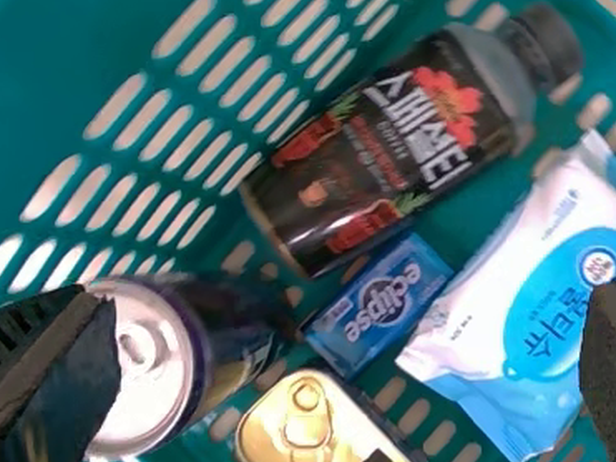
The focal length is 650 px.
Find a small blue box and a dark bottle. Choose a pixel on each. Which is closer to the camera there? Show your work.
Small blue box: pixel (387, 296), depth ≈ 32.1 cm
Dark bottle: pixel (417, 128), depth ≈ 27.5 cm
Comparison: 27.5 < 32.1
Answer: dark bottle
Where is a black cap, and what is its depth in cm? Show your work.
Position in the image: (535, 34)
Edges: (520, 12), (569, 77)
Size in the image = √((569 − 520)² + (77 − 12)²) = 81 px
True size ≈ 3.6 cm
Distance = focal length × true size ÷ size in the image = 650 × 3.6 ÷ 81 = 28.9 cm
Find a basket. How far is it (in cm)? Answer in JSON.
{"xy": [181, 4], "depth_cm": 19.4}
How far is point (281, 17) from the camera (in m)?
0.244
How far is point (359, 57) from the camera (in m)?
0.320
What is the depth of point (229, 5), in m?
0.214
